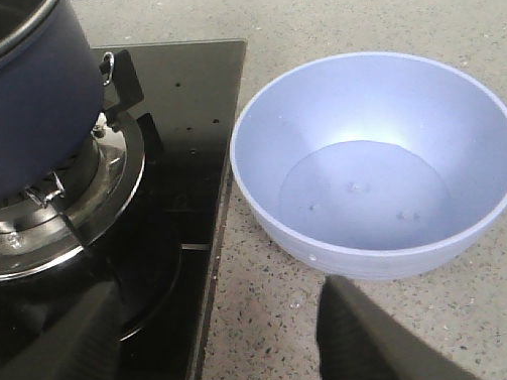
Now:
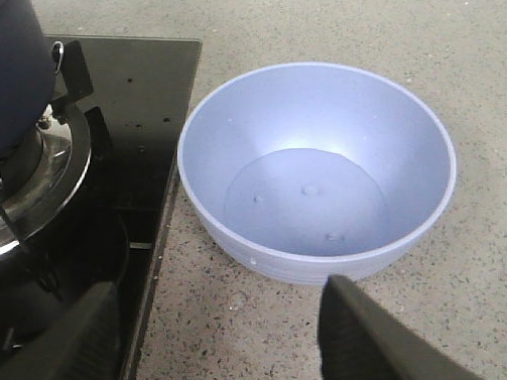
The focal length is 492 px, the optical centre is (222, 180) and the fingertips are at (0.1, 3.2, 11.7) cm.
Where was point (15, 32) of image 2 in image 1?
[64, 49]
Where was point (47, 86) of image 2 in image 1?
[97, 98]
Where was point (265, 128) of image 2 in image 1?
[317, 122]
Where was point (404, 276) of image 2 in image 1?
[472, 267]
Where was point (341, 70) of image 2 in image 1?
[392, 57]
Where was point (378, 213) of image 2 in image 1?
[440, 203]
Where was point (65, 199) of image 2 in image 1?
[123, 204]
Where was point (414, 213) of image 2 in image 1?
[480, 201]
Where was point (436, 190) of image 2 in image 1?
[503, 177]
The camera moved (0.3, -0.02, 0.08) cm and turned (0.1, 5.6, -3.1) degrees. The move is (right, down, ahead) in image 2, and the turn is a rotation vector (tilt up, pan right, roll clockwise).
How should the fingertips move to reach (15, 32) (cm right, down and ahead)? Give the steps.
Match in image 1: (64, 49)
Lens distortion: small
With the camera's turn undone = (64, 49) rotated by (-0.1, -5.6, 3.1) degrees = (17, 35)
Shift in y = 35 - 32 = 3 px, too small to triangulate
Depth by eye ~ 26.4 cm
Right of the camera ~ -11.0 cm
Down from the camera ~ -7.8 cm
Offset = (right, down, depth) - fingertips = (-11.0, -7.8, 26.4) - (0.1, 3.2, 11.7) = (-11.1, -11.0, 14.7) cm
Between the fingers? no
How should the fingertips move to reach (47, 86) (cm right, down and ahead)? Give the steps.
Match in image 1: (97, 98)
Lens distortion: small
With the camera's turn undone = (97, 98) rotated by (-0.1, -5.6, 3.1) degrees = (49, 88)
Shift in x = 49 - 47 = 2 px, too small to triangulate
Depth by eye ~ 30.5 cm
Right of the camera = (x - centre x) * depth / focal length = (47 - 222) * 30.5 / 492 = -10.8 cm
Down from the camera = (y - centre y) * depth / focal length = (86 - 180) * 30.5 / 492 = -5.8 cm
Offset = (right, down, depth) - fingertips = (-10.8, -5.8, 30.5) - (0.1, 3.2, 11.7) = (-10.9, -9.0, 18.8) cm
Between the fingers? no
